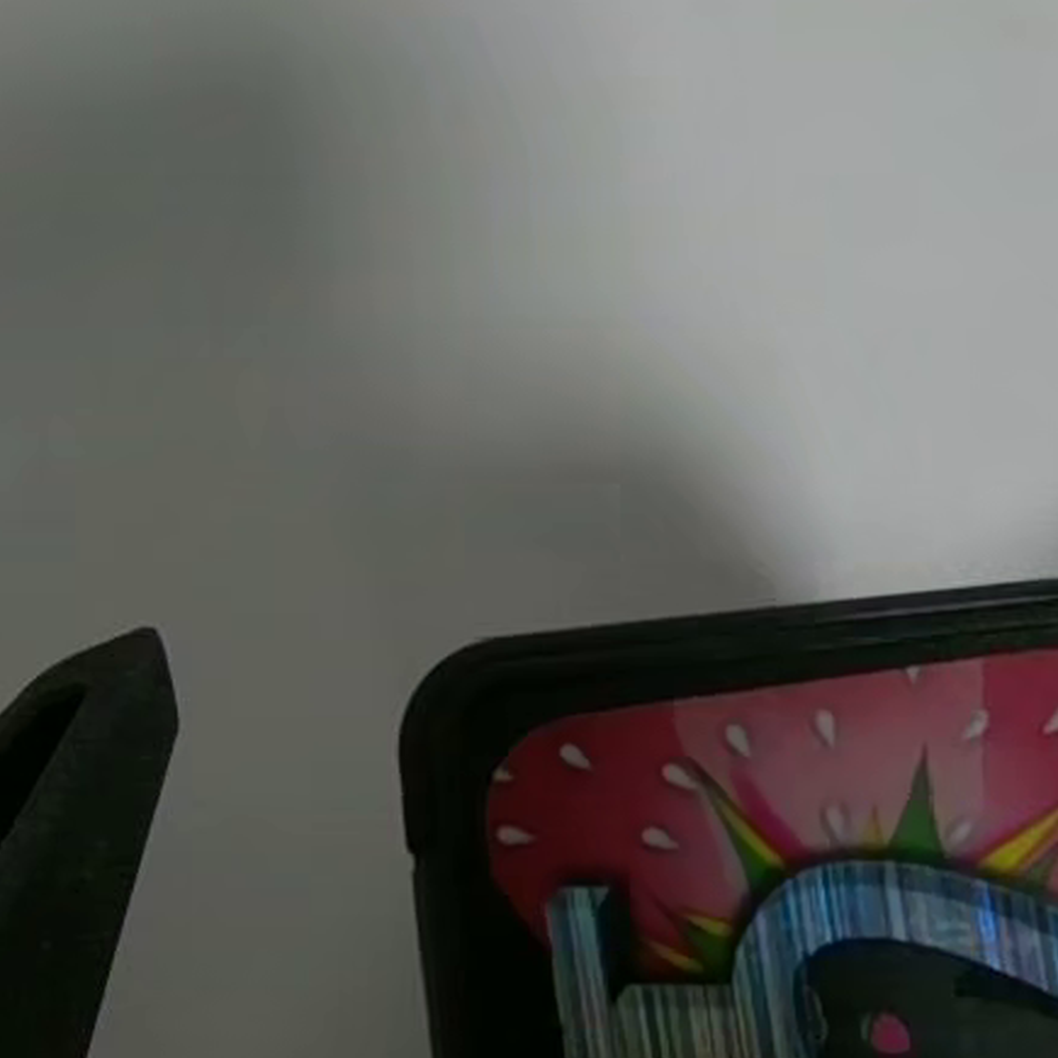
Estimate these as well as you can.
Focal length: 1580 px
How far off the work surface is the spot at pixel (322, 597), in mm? 0mm
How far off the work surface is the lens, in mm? 165mm
